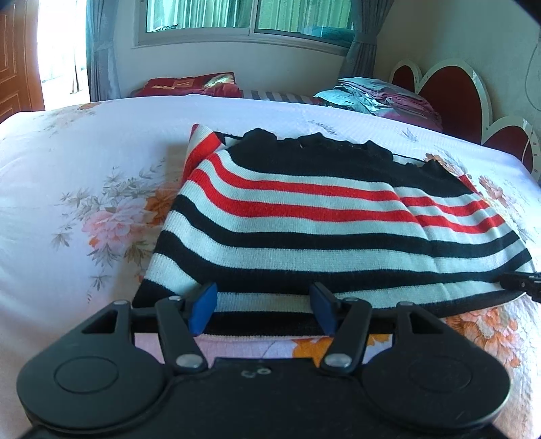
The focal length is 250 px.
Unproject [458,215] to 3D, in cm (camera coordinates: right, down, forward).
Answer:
(24.9, -1.8, 25.3)

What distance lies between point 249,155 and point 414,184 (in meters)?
0.216

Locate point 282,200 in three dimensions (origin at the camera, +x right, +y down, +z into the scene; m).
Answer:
(0.016, -0.026, 0.226)

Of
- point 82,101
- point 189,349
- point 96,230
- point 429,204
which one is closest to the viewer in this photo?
point 189,349

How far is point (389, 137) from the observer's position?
441mm

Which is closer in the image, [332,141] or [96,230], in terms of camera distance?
[96,230]

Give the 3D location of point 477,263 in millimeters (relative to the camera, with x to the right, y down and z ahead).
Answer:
(230, 37, 199)

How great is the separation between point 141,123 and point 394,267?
418 mm

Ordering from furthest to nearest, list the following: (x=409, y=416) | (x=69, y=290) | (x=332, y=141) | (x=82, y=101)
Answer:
(x=82, y=101) → (x=332, y=141) → (x=69, y=290) → (x=409, y=416)

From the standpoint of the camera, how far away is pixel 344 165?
0.287m

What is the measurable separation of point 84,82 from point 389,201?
3.831 metres

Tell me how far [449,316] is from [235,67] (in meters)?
1.876

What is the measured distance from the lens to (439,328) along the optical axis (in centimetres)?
6.9

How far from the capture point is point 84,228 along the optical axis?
0.635ft

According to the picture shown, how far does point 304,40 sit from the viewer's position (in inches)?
57.12

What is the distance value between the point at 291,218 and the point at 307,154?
0.136 metres

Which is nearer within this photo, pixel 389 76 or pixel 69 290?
pixel 69 290

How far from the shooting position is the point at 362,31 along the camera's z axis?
130.3cm

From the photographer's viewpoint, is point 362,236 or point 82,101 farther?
point 82,101

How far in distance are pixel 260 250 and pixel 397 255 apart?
0.113 m

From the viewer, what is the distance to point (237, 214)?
0.208 meters

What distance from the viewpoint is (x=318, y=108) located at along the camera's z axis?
0.502 metres

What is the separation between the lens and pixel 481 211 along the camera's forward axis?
25.4 cm
